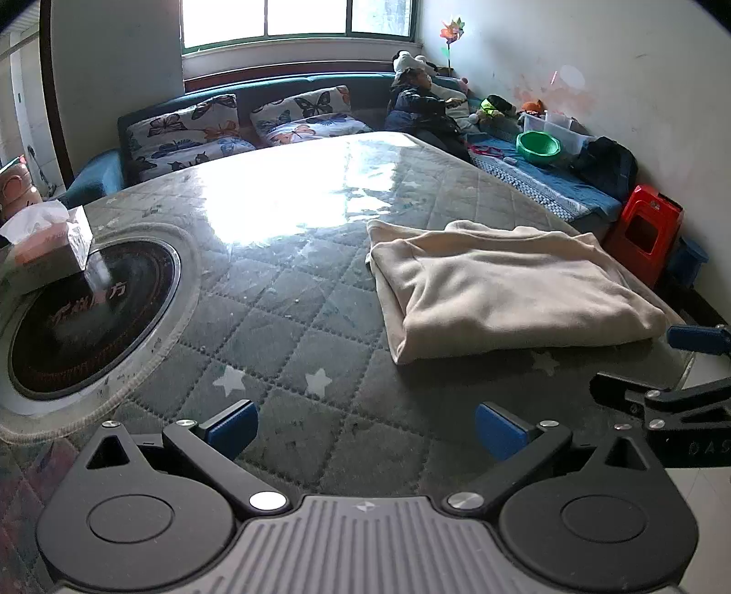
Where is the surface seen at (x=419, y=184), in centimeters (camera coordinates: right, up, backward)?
(7.4, 19.8, -45.9)

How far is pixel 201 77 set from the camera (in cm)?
150.0

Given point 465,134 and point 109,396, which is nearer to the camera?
point 109,396

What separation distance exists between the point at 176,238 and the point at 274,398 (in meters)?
0.266

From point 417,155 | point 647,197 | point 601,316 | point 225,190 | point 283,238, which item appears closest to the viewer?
point 601,316

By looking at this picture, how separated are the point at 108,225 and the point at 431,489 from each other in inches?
20.88

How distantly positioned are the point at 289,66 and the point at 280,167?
1982 millimetres

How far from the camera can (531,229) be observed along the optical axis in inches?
13.34

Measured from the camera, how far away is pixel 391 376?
22.5cm

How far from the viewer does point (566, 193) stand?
131.9cm

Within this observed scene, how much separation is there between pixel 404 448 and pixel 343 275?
165 mm

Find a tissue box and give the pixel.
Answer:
(46, 241)

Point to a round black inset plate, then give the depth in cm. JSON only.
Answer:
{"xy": [87, 315], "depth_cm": 25.9}

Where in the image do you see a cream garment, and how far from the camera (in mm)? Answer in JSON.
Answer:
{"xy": [502, 292], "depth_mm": 249}

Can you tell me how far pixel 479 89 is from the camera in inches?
82.92

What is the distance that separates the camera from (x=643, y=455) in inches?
2.43

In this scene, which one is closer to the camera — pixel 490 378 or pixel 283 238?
pixel 490 378

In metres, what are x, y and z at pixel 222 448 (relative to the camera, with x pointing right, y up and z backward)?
(-0.050, -0.043, -0.103)

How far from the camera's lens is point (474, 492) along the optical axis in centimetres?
6.4

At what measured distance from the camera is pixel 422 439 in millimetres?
193
